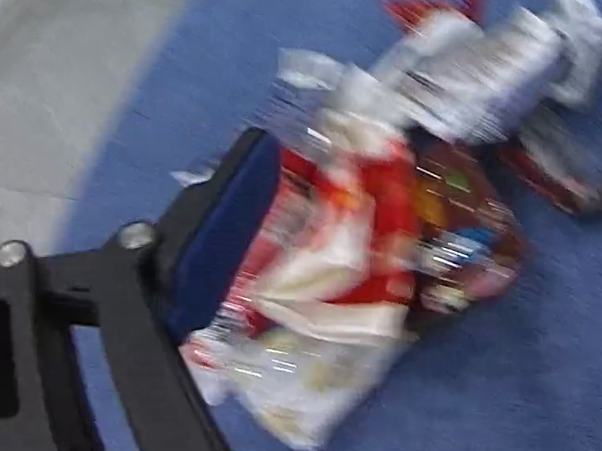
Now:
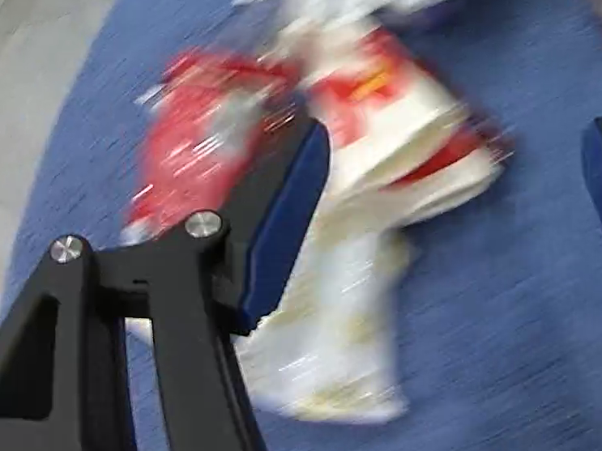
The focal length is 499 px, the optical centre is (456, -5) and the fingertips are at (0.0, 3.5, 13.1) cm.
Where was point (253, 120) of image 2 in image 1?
[293, 215]
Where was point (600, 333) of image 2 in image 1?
out of view
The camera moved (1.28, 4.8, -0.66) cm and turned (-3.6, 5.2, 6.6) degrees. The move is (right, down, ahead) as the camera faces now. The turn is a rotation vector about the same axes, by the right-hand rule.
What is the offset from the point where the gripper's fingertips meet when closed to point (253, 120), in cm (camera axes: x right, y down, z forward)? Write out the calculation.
Same point in image 1: (293, 215)
Lens distortion: too large to triangulate
Depth ≈ 21.9 cm
Right of the camera ≈ -9.7 cm
Down from the camera ≈ 6.0 cm
Offset = (right, down, depth) − fingertips = (-9.7, 6.0, 21.9) − (0.0, 3.5, 13.1) = (-9.7, 2.5, 8.8) cm
Is that point where the fingertips would close? no
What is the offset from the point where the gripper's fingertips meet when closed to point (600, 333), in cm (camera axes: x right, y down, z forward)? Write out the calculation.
Same point in image 1: out of view, so can't triangulate
Depth ≈ 16.7 cm
Right of the camera ≈ 6.0 cm
Down from the camera ≈ 14.1 cm
Offset = (right, down, depth) − fingertips = (6.0, 14.1, 16.7) − (0.0, 3.5, 13.1) = (6.0, 10.6, 3.6) cm
Is that point where the fingertips would close? no
